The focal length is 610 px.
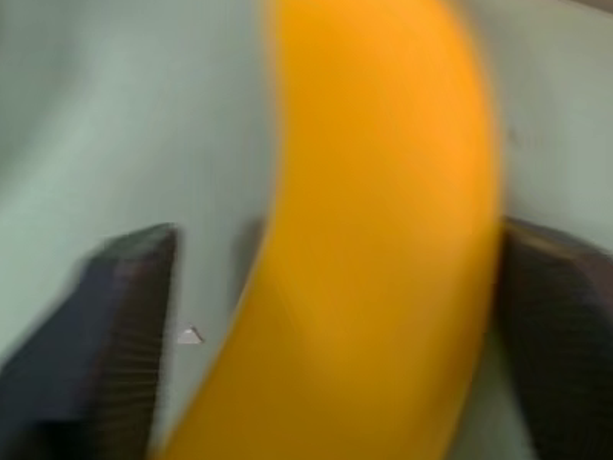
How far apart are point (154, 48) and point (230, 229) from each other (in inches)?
1.92

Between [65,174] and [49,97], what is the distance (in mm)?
21

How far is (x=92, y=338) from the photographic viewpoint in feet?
0.21

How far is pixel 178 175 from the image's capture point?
0.12m

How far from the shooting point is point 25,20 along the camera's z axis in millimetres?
142

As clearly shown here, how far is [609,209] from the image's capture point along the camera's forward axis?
0.10 m

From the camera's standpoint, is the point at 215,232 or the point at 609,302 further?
the point at 215,232

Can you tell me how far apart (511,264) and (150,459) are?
0.184ft

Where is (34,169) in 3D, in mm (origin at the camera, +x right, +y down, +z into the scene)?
(-60, -13, 129)

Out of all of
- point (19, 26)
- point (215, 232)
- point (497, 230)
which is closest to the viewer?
point (497, 230)

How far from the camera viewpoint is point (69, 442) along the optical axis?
2.35 inches

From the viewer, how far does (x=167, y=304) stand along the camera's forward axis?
0.289 ft

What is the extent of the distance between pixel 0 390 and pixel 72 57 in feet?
0.32

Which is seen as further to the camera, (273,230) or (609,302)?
(273,230)

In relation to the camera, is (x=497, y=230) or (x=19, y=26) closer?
(x=497, y=230)

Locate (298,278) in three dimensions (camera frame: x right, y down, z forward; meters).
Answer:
(-0.001, 0.007, 0.090)

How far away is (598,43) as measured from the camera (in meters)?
0.11

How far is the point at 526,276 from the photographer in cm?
8.4

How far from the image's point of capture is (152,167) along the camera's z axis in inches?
4.82

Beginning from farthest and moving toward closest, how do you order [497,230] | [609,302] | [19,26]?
[19,26], [497,230], [609,302]

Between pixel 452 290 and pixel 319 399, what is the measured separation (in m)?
0.02

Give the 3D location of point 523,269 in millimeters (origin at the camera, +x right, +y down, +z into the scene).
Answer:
(29, 5, 84)
